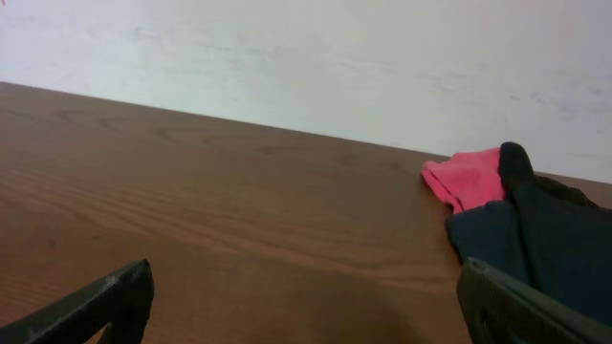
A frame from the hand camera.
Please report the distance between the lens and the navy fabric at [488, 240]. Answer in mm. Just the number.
342
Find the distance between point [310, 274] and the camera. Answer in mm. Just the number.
313
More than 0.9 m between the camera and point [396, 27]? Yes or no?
no
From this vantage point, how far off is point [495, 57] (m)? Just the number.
0.516
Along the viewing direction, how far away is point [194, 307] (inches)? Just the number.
10.5
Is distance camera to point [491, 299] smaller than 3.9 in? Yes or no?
yes
